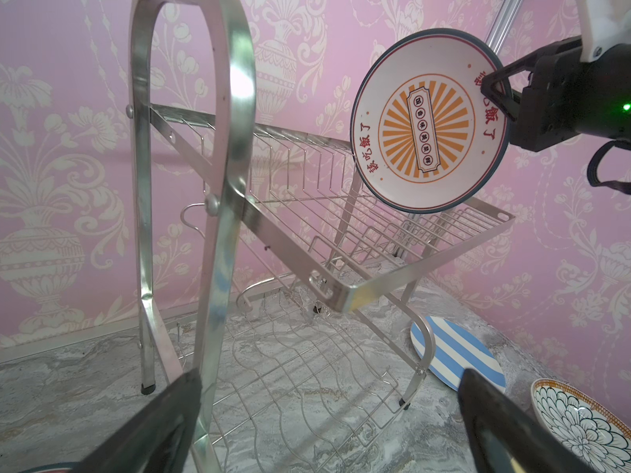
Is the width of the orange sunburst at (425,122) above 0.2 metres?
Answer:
no
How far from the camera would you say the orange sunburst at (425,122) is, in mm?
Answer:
around 341 millimetres
